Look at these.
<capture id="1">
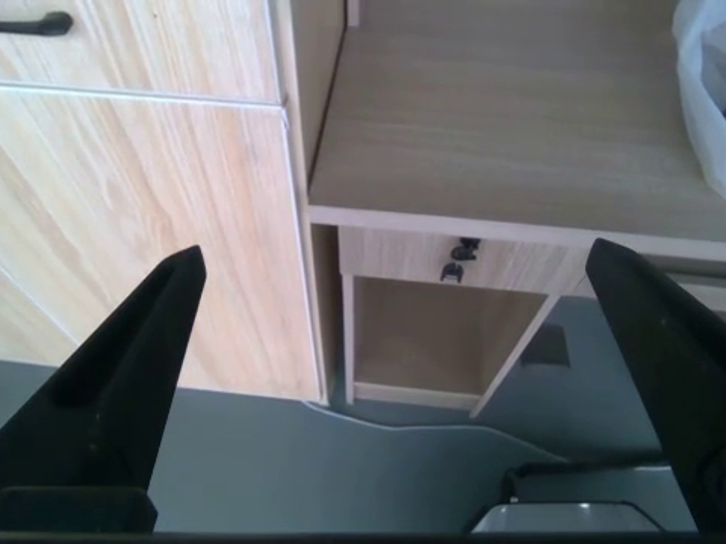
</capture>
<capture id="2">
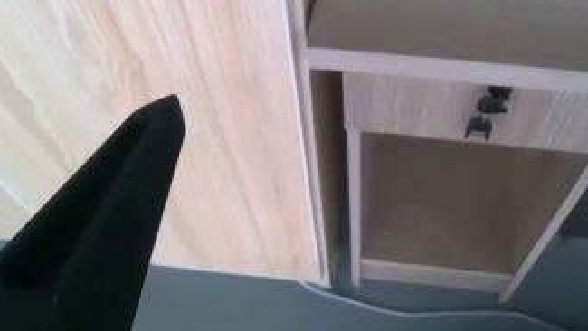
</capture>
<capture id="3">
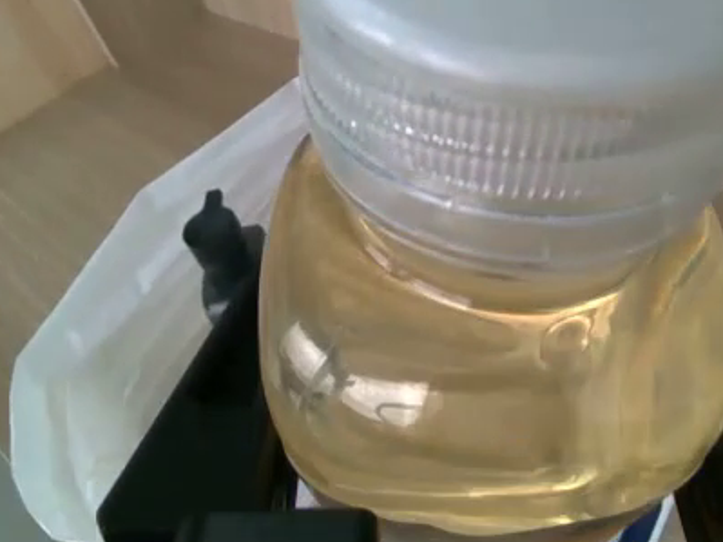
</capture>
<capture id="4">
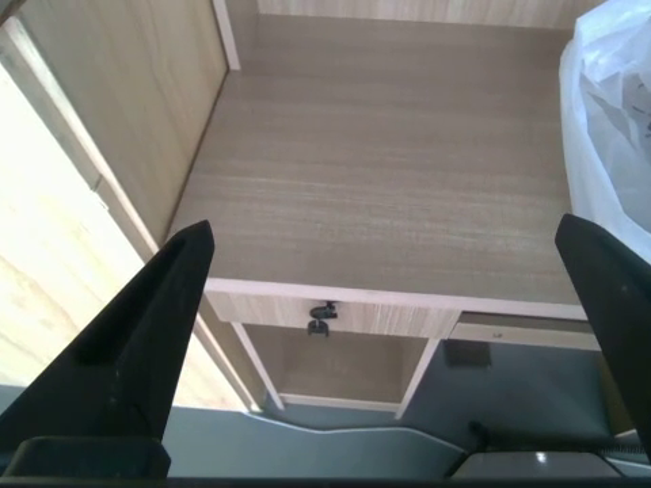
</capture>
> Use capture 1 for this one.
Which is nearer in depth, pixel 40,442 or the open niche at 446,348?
pixel 40,442
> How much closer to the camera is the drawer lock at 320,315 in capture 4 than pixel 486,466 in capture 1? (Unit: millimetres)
579 millimetres
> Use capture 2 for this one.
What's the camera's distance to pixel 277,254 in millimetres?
942 millimetres
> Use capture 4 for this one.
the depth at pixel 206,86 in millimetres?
552 millimetres
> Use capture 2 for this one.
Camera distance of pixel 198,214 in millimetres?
859 millimetres
